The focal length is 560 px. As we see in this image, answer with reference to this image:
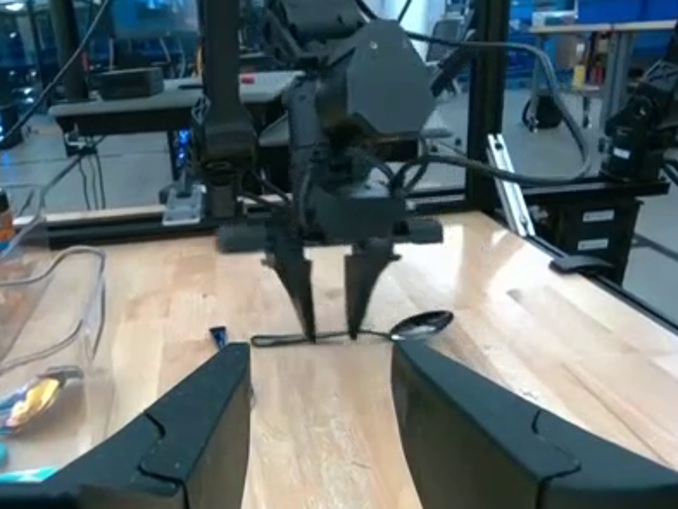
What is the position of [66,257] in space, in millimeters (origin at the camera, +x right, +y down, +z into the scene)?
(-347, 4, 673)

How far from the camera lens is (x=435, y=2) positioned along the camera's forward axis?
5.200 m

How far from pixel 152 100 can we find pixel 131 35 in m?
0.145

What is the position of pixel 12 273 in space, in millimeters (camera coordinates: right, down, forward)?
(-359, 21, 574)

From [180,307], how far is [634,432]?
0.386 metres

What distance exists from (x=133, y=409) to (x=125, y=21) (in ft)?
2.953

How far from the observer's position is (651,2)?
3789 millimetres

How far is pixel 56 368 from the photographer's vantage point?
0.438 meters

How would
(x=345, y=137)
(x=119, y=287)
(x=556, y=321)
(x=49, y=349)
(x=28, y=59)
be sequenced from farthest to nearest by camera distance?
(x=28, y=59)
(x=119, y=287)
(x=556, y=321)
(x=49, y=349)
(x=345, y=137)

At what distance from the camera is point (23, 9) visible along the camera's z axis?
4426 millimetres

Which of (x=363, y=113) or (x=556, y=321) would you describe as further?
(x=556, y=321)

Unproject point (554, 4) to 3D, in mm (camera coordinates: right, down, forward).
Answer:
(1827, -2149, 5079)

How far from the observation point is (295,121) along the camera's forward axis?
0.441 metres

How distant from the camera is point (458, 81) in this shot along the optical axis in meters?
0.795

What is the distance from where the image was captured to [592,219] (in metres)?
0.849

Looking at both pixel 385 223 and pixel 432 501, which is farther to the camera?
pixel 385 223

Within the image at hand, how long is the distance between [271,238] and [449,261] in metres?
0.276

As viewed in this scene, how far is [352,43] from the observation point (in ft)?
1.235

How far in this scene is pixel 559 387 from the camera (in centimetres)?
42.3

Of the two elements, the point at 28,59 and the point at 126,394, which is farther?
the point at 28,59

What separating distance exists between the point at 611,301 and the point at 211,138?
472mm

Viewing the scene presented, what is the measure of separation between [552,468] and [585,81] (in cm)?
541.0

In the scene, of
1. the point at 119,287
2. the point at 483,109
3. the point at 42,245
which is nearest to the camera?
the point at 119,287
